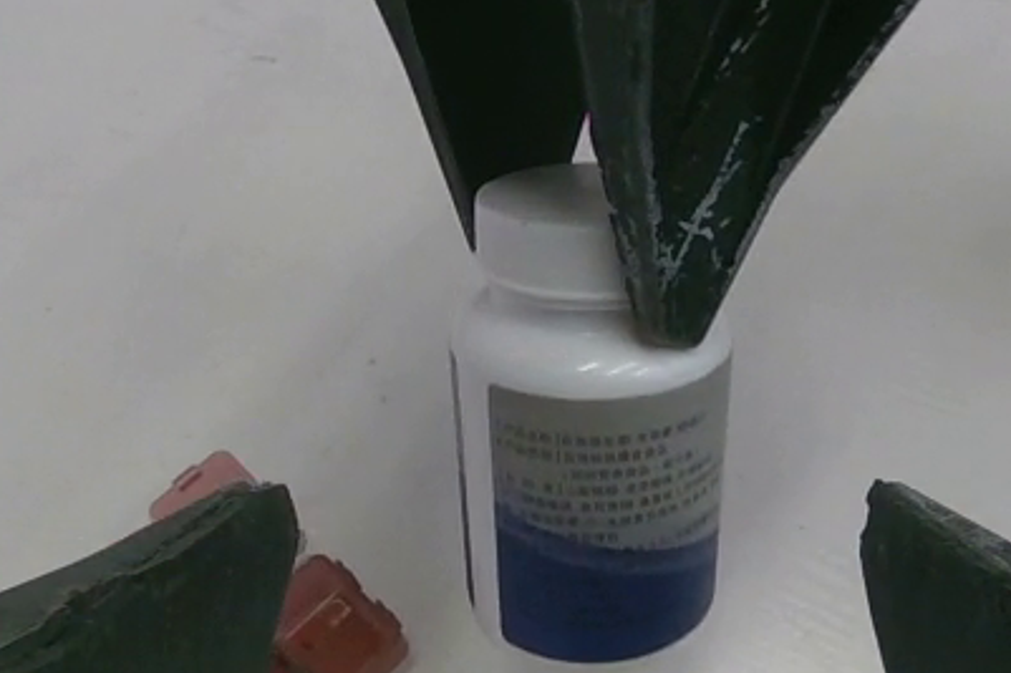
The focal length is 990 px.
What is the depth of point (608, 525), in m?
0.168
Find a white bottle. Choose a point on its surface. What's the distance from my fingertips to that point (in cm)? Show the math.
Where the fingertips would meet: pixel (568, 508), depth ~ 14.9 cm
White bottle: pixel (586, 427), depth ~ 15.9 cm
Ahead = object depth - fingertip depth = 15.9 - 14.9 = 1.0 cm
Right of the fingertips ~ 0.3 cm
Down from the fingertips ~ -1.2 cm
Total distance = sqrt(ahead**2 + right**2 + down**2) = sqrt(1.0**2 + 0.3**2 + (-1.2)**2) = 1.6 cm
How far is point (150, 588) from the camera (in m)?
0.105
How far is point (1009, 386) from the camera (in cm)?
31.6
